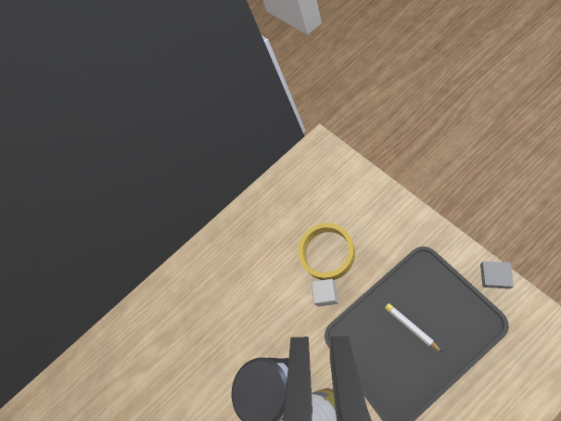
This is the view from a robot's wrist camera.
fingers -> the tray at (x=402, y=356): lateral, vertical, depth in metres? Answer in JSON. Use signs: + is right and down and forward. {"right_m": 0.142, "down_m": 0.299, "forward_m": 0.202}
fingers -> the can at (x=261, y=389): lateral, vertical, depth in metres? Answer in JSON. Use signs: + is right and down and forward. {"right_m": -0.050, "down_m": 0.272, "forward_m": 0.142}
Depth reading at the roll of tape at (x=317, y=232) in metres? Answer in JSON. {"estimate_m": 0.568}
From the wrist camera, does the block at (x=496, y=274) show up left or right of the gripper? Answer in JSON. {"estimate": "right"}
